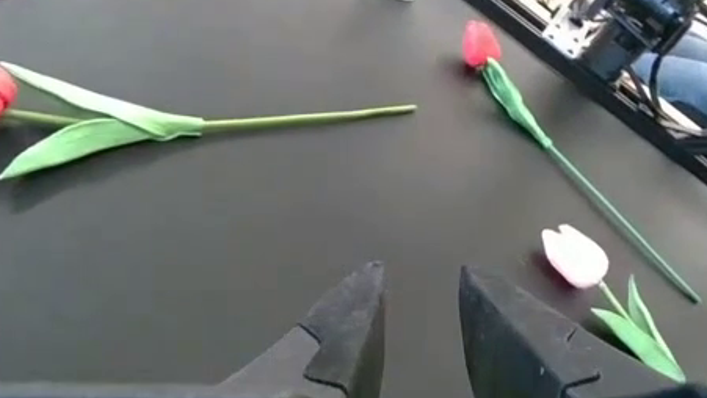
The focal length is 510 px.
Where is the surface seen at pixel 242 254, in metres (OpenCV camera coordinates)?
(-0.057, 0.029, 0.268)

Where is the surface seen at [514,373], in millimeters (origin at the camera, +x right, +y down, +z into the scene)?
(24, 26, 75)

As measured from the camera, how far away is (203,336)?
0.233m

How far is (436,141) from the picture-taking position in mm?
407

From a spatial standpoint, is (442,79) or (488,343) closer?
(488,343)

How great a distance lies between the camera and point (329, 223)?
1.007 feet

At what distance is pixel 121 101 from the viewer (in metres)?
0.279

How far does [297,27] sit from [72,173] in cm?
23.3

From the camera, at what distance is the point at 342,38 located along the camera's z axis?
1.466 ft

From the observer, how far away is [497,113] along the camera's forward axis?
48.2 cm

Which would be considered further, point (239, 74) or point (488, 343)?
point (239, 74)

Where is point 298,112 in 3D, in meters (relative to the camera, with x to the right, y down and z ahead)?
(-0.038, -0.061, 0.359)

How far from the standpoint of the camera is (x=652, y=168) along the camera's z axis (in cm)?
55.3

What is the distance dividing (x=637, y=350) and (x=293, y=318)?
0.777 ft

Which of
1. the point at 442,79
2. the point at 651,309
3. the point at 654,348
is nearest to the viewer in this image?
the point at 654,348

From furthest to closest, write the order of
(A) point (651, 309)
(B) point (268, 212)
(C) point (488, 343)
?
(A) point (651, 309)
(B) point (268, 212)
(C) point (488, 343)

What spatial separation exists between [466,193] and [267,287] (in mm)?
182

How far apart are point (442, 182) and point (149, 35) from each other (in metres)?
0.227

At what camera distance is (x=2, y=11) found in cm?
30.4

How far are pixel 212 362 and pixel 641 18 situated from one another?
1.856ft

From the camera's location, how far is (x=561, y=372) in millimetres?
62

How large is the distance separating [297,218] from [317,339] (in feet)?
0.754
